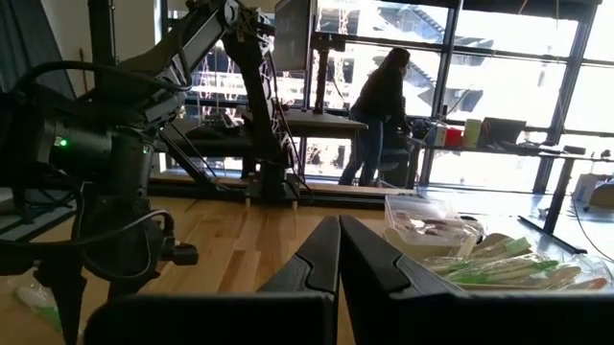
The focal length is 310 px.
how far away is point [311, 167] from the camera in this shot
The camera sees point [311, 167] at a depth of 3.734 meters.
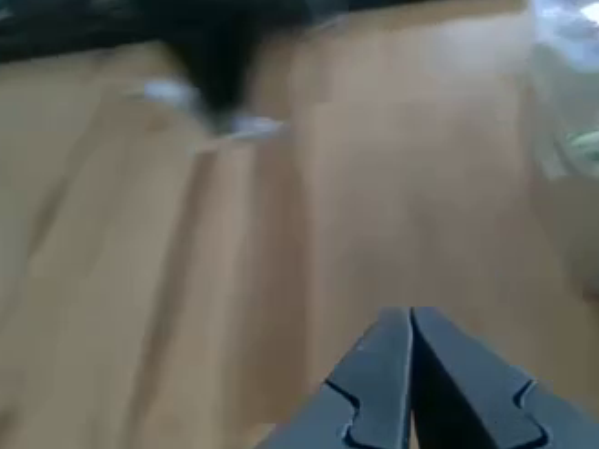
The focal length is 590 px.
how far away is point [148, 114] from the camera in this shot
The camera sees point [148, 114] at a depth of 0.508 meters.
